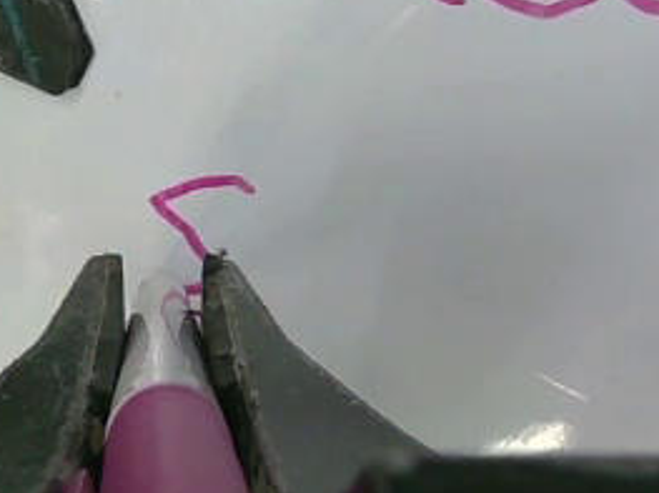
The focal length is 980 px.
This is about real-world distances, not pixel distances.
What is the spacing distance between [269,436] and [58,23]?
0.129 meters

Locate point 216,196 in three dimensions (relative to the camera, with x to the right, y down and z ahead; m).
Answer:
(-0.023, -0.010, 0.201)

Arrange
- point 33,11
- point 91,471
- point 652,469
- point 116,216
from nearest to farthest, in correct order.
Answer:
point 652,469 → point 91,471 → point 33,11 → point 116,216

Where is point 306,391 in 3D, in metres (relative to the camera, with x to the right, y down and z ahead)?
(-0.002, 0.014, 0.097)

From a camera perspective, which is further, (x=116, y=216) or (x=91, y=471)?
(x=116, y=216)

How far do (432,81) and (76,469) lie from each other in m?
0.124

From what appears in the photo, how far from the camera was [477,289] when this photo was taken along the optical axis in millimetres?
198

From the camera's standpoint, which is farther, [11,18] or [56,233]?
[56,233]

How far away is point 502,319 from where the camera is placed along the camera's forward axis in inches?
7.83

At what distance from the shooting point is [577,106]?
0.181 metres

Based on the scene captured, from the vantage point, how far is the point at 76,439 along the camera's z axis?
83 millimetres

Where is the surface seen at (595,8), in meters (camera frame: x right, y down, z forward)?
(0.045, -0.041, 0.174)

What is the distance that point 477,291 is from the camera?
19.8 cm

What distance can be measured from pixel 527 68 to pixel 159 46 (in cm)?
7.0

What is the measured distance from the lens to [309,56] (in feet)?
0.613

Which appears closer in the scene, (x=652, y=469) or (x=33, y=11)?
(x=652, y=469)

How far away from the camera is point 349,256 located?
0.201m

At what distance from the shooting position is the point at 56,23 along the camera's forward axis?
0.188m

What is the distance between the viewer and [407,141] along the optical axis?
0.189 meters

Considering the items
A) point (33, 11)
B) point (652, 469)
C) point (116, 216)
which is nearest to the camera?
point (652, 469)

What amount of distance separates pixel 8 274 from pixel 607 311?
12.8cm
